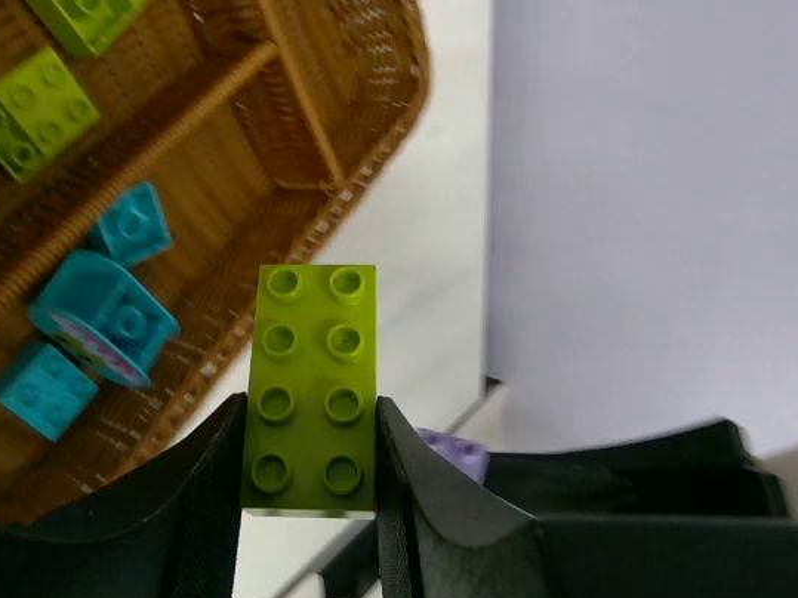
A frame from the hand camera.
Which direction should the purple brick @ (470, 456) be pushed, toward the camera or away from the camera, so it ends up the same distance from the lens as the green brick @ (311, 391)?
toward the camera
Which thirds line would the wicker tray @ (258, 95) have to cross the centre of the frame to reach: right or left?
right
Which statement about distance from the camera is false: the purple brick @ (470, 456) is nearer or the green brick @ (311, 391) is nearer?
the purple brick is nearer
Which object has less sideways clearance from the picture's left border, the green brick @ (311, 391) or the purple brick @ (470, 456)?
the green brick
